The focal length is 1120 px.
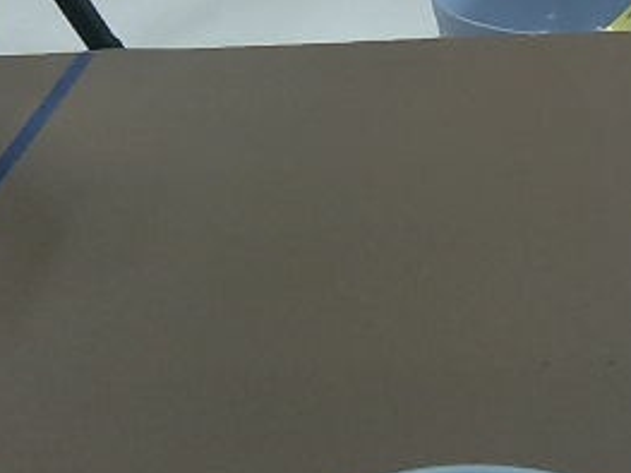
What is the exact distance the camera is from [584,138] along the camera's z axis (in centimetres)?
51.3

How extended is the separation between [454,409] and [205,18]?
0.73 meters

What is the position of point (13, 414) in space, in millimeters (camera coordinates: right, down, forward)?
(-97, 57, 370)

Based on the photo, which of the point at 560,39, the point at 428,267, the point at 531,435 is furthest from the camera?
the point at 560,39

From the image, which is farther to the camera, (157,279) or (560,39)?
(560,39)

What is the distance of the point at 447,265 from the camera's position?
1.399 ft

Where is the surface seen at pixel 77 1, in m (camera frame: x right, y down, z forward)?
(-0.184, -0.183, 0.878)

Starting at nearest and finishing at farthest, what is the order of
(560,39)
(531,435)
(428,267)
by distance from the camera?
1. (531,435)
2. (428,267)
3. (560,39)

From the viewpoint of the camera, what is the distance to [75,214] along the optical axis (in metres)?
0.49

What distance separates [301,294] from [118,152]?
164mm

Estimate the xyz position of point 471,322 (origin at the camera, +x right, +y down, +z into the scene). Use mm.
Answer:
(55, 30, 392)

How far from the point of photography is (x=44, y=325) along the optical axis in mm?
415

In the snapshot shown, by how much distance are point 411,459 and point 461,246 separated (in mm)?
125

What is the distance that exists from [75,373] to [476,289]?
5.68 inches

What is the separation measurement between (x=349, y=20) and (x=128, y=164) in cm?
50.4

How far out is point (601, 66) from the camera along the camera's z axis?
0.59 metres

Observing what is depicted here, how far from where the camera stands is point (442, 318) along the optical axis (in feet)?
1.30

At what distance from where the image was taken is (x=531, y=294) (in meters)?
0.40

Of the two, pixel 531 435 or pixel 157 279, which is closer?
pixel 531 435

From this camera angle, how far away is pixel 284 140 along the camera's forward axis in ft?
1.76

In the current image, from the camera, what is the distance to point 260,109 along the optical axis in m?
0.57

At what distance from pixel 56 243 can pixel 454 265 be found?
16.4cm
